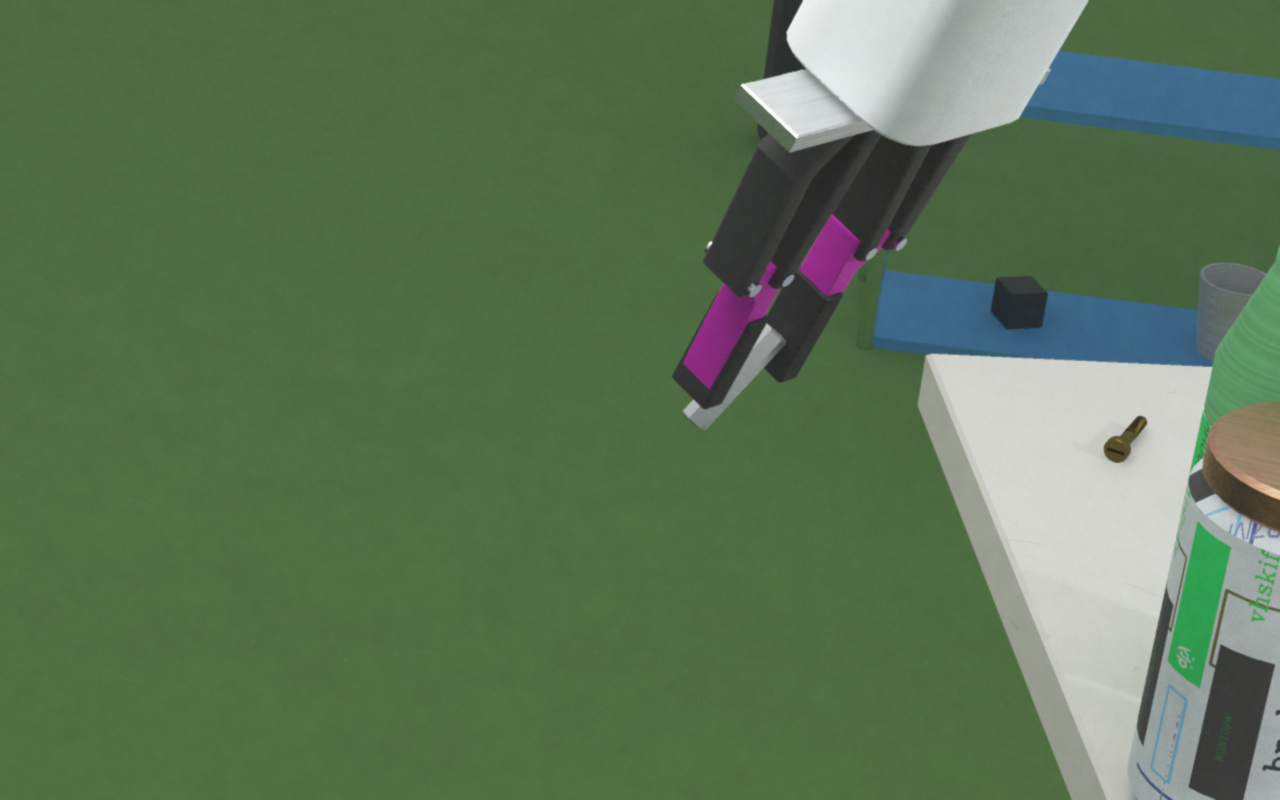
**Roughly how far is pixel (177, 546) from the bolt @ (1122, 443) in the actual scene?**
1.35 m.

**In this picture, how far from the camera is the bolt @ (1122, 443)?**
1.36 m.

**Which sits closer to the camera, pixel (1208, 345) or pixel (106, 631), in this frame?**
Pixel (106, 631).

**pixel (1206, 620) further from lens than pixel (1150, 622)
(yes/no)**
No.

